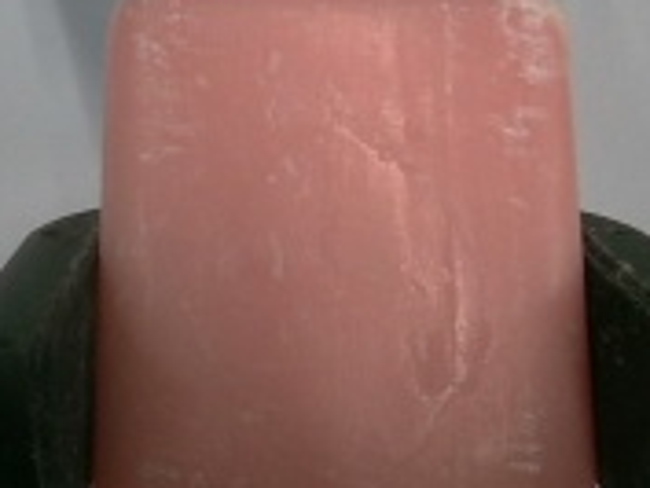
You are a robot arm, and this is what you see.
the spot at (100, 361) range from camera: 3 inches
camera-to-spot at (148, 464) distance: 3 inches
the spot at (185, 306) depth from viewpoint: 3 inches
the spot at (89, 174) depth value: 7 inches
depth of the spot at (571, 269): 3 inches
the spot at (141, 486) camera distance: 3 inches
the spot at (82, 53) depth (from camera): 8 inches
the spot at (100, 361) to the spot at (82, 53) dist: 5 inches
